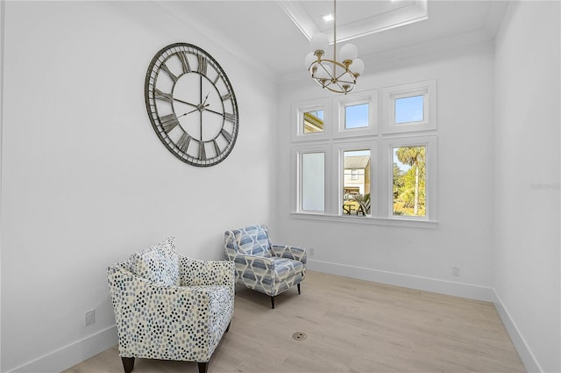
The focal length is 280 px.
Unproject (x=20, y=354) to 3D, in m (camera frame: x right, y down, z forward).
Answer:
(-1.74, 1.12, 1.89)

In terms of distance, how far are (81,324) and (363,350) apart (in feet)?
7.46

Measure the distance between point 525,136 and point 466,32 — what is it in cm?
188

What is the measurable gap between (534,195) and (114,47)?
3544 millimetres

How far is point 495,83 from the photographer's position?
3.25 metres

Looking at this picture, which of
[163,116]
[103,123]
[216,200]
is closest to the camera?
[103,123]

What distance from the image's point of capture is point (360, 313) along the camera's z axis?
3016 mm

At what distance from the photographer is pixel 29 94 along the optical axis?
1938 millimetres

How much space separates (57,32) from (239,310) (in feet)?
9.69

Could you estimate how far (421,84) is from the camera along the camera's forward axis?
3742 millimetres

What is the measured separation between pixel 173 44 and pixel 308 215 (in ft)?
9.78

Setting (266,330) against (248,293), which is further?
(248,293)

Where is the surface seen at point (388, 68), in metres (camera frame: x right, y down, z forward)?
(1.52, -1.66, 3.96)

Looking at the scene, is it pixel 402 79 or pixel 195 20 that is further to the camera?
pixel 402 79

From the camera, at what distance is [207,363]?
6.66 feet

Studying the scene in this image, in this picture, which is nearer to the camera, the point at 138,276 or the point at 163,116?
the point at 138,276

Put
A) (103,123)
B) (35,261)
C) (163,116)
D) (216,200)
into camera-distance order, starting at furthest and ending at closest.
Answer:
(216,200)
(163,116)
(103,123)
(35,261)

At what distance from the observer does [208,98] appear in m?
3.40

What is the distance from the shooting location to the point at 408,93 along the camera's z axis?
389cm

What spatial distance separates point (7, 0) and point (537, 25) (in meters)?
3.61

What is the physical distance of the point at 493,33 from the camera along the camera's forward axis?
3.25 m

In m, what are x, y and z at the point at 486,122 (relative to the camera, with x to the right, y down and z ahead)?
(2.46, -0.77, 3.38)

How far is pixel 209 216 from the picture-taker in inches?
135
